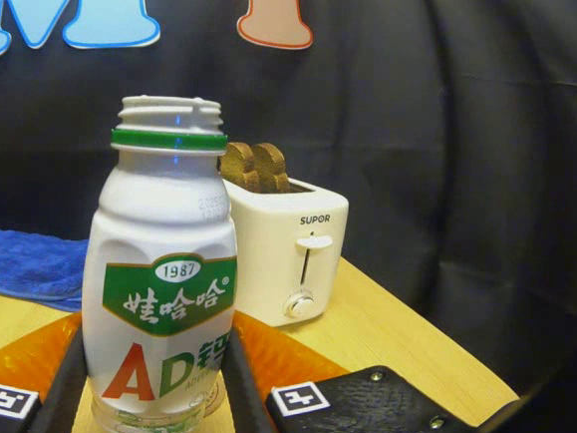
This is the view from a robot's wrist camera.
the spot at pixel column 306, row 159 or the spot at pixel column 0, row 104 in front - the spot at pixel column 0, row 104
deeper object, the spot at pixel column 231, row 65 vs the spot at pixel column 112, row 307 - the spot at pixel column 231, row 65
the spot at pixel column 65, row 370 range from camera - 2.9 inches
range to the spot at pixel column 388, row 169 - 22.0 inches
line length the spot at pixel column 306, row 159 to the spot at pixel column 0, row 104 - 19.1 inches
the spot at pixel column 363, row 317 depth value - 14.6 inches
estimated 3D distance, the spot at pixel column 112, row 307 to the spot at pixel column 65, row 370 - 1.3 inches
